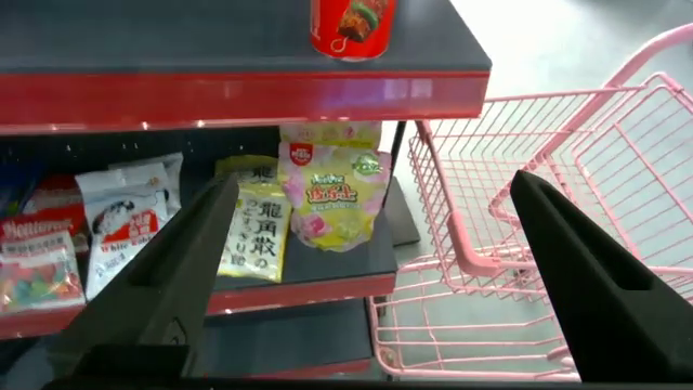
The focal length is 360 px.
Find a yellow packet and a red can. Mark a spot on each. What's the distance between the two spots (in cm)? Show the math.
Yellow packet: at (332, 177), depth ≈ 54.6 cm
Red can: at (350, 22), depth ≈ 25.9 cm
Difference in the image plane ≈ 10.1 cm
Depth difference = 54.6 - 25.9 = 28.7 cm
Straight-line distance = sqrt(difference in the image plane^2 + depth difference^2) = sqrt(10.1^2 + 28.7^2) = 30.4 cm
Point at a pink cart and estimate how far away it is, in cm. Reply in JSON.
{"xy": [554, 139], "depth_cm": 71.5}
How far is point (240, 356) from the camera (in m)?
0.896
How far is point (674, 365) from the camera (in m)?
0.065
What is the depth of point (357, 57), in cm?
28.4
